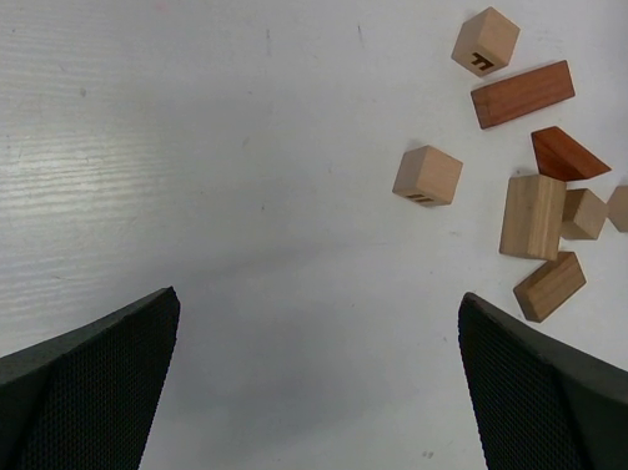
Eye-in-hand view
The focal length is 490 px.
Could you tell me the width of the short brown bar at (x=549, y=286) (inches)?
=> ~1.3 in
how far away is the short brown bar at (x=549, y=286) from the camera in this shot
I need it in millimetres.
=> ~376 mm
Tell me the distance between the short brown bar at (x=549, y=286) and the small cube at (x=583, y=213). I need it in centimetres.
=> ~6.0 cm
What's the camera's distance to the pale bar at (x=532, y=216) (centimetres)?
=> ~35.0 cm
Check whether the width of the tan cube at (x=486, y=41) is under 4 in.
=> yes
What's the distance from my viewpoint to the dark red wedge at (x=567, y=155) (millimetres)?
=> ~368 mm
